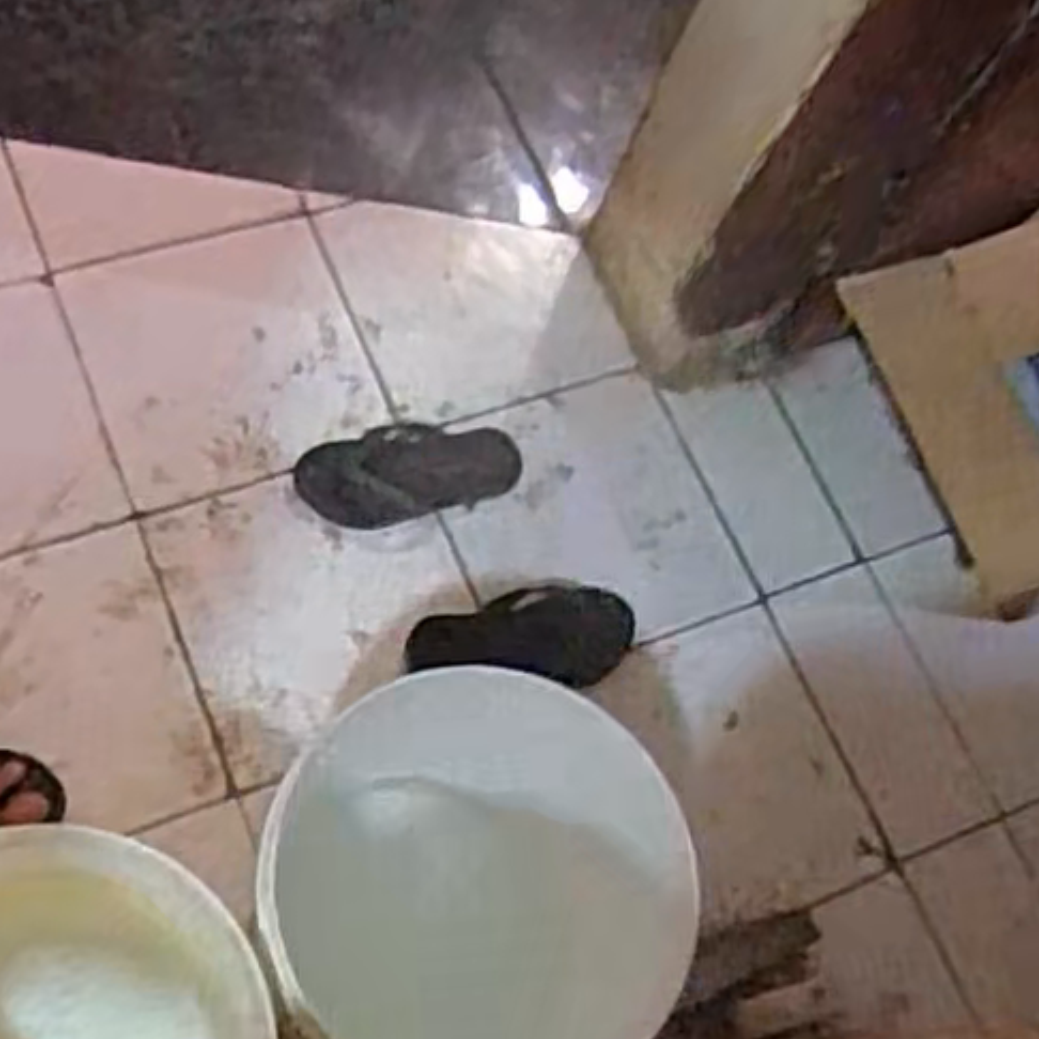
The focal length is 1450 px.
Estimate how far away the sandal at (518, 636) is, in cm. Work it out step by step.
Endpoints: (414, 626), (633, 648)
Physical size ≈ 21.6 cm
Size in the image = √((633 − 414)² + (648 − 626)²) = 220 px
Distance = focal length × physical size / size in the image = 1450 × 21.6 / 220 = 142.4 cm
